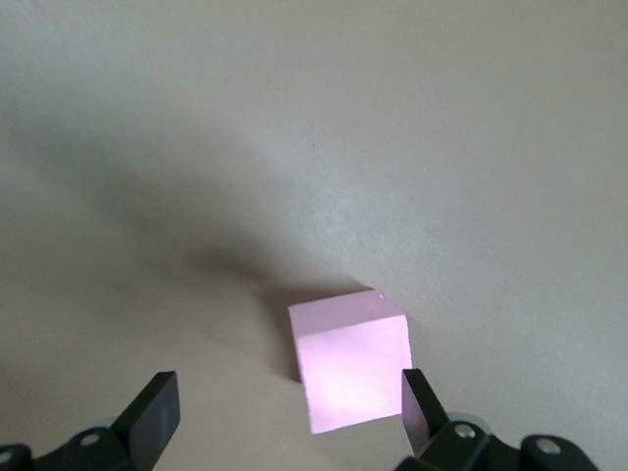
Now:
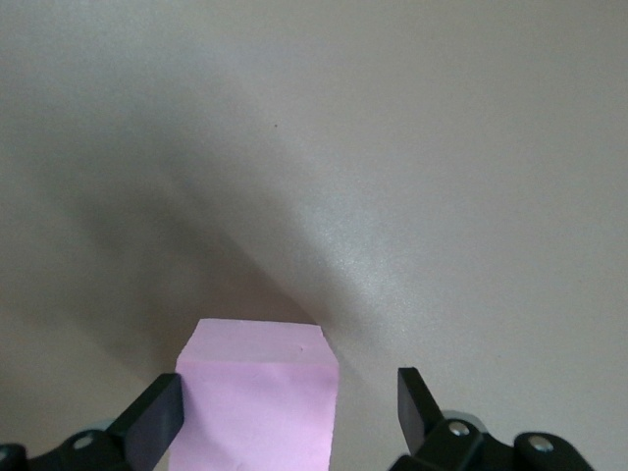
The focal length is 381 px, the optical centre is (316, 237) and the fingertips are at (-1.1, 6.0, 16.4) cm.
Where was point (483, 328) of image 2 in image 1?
[505, 257]
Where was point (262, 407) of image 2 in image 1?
[362, 355]
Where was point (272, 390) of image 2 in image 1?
[365, 342]
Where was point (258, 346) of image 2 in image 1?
[345, 313]
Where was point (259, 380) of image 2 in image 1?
[355, 337]
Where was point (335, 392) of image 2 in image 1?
[406, 332]
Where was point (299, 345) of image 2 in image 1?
[371, 307]
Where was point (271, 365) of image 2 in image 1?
[359, 325]
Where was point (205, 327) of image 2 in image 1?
[296, 311]
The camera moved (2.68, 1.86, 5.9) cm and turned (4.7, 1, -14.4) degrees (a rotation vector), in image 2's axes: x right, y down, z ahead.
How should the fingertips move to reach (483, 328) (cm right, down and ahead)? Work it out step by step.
Match in image 1: (505, 257)
Lens distortion: small
Without the rotation = (505, 257) rotated by (-4.7, -1, 14.4) degrees = (484, 334)
Disparity in y = 334 - 328 = 6 px, too small to triangulate
Depth ≈ 21.5 cm
Right of the camera = (x - centre x) × depth / focal length = (483 - 316) × 21.5 / 381 = 9.4 cm
Down from the camera = (y - centre y) × depth / focal length = (328 - 237) × 21.5 / 381 = 5.1 cm
Offset = (right, down, depth) - fingertips = (9.4, 5.1, 21.5) - (-1.1, 6.0, 16.4) = (10.5, -0.9, 5.1) cm
If I closed now, would that point be between the fingertips? no
